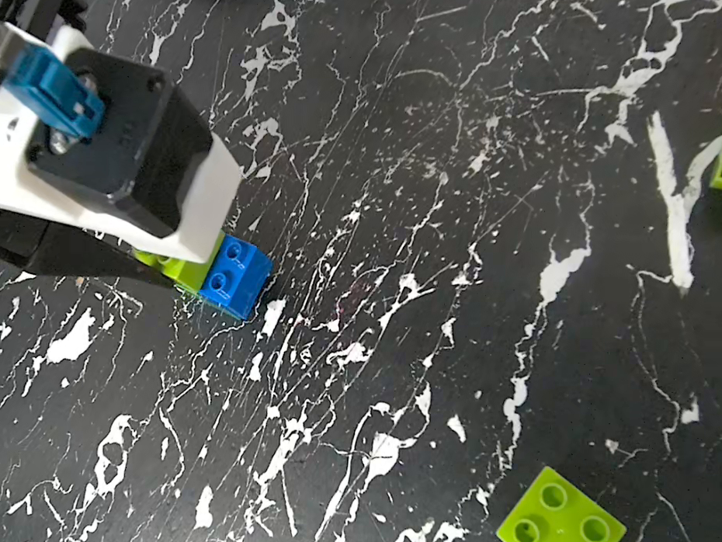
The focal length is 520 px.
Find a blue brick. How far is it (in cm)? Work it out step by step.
Location: (241, 267)
Opposite edges: (223, 309), (251, 245)
Apparent span = √((251 − 223)² + (309 − 245)²) = 70 px
Physical span ≈ 3.4 cm
Depth = focal length × physical span / apparent span = 520 × 3.4 / 70 = 25.3 cm
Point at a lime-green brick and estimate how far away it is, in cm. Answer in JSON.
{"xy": [561, 532], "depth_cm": 18.9}
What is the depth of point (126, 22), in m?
0.424
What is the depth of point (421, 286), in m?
0.260
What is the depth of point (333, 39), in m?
0.331
